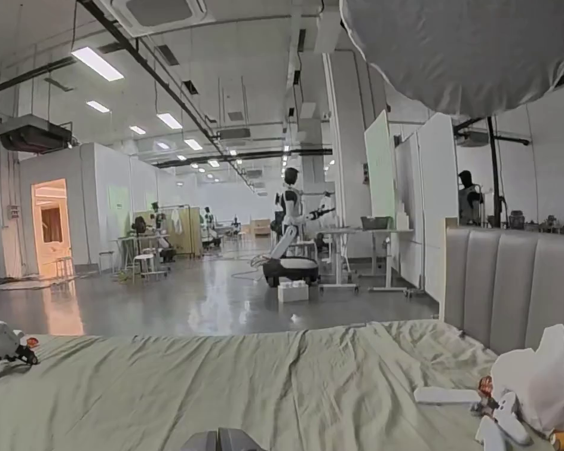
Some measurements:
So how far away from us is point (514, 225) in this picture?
~8037 millimetres

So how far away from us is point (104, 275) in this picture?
~6283 millimetres

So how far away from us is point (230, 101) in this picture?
~8399 millimetres

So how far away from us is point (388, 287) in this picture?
~3872 millimetres

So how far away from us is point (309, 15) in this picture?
~6039 millimetres

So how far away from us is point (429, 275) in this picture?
~3337 millimetres

